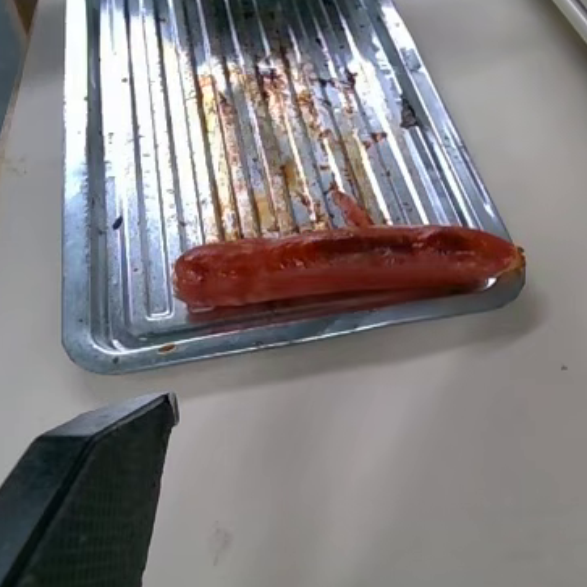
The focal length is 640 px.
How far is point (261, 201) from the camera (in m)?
0.24
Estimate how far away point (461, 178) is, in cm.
24.5
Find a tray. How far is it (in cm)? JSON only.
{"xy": [230, 96], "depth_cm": 27.3}
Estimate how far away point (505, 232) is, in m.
0.23
